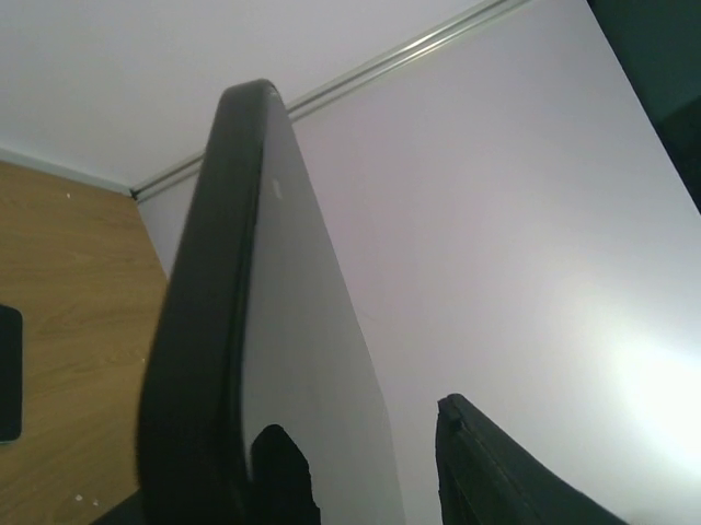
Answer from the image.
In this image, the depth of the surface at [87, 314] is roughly 587 millimeters.
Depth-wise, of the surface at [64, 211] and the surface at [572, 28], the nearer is the surface at [64, 211].
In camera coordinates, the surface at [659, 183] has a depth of 751 millimeters.
